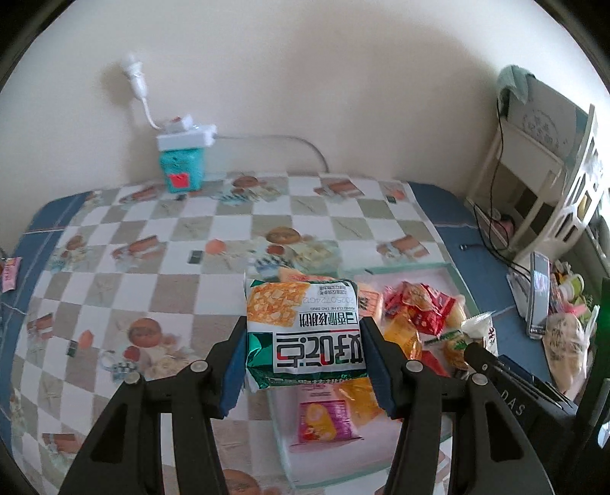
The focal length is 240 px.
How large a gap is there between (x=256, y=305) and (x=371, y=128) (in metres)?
0.481

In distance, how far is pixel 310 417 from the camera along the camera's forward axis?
171mm

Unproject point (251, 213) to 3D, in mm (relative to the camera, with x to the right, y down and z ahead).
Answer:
(-91, -84, 390)

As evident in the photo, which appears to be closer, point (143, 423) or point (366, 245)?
point (143, 423)

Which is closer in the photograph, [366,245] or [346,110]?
[366,245]

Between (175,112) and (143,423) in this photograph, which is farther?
(175,112)

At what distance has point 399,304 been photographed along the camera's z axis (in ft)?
0.908

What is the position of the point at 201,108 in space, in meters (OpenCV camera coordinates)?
(-0.199, -0.298, 0.352)

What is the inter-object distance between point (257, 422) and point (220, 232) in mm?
276

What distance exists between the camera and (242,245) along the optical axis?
13.39 inches

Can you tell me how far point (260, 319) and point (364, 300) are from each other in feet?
0.515

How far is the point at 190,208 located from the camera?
386 mm

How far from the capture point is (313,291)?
11.8 cm

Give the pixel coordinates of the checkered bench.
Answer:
[114,236]

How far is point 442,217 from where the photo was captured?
45.9 centimetres

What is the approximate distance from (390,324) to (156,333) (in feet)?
0.882

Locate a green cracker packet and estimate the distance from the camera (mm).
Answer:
(305, 327), 108 mm

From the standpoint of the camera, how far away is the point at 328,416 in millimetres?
168

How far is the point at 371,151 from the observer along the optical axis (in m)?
0.480
